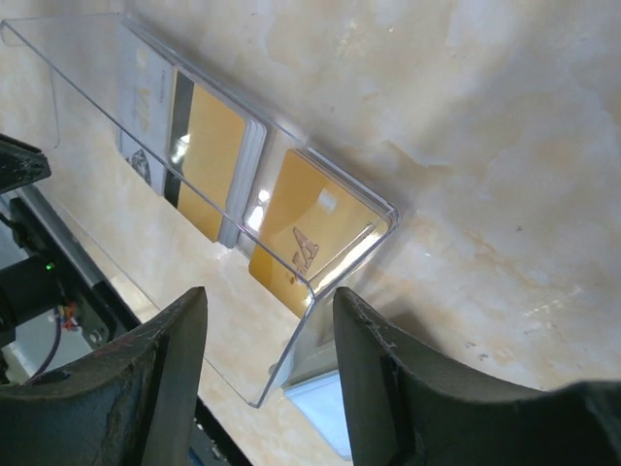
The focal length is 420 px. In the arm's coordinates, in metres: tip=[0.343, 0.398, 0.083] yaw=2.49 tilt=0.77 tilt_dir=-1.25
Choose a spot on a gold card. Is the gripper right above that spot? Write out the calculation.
Gold card: pixel (318, 218)
Where the gripper would land: (348, 238)
Gap right in the image ≈ -0.016 m
Gap up in the image ≈ 0.006 m
Image right, in the arm's axes = (cos(yaw), sin(yaw)) = (cos(2.49), sin(2.49)) = (-0.795, 0.606)
Image up, in the arm's axes = (-sin(yaw), cos(yaw)) = (-0.606, -0.795)
Move = gap right * image right + gap up * image up = -0.016 * (-0.795, 0.606) + 0.006 * (-0.606, -0.795) = (0.009, -0.014) m
New position = tip + move = (0.343, 0.398) + (0.009, -0.014) = (0.352, 0.384) m
Distance to move = sqrt(0.009^2 + (-0.014)^2) = 0.017 m
Lined up (within 0.02 m)? 0.017 < 0.02, so yes
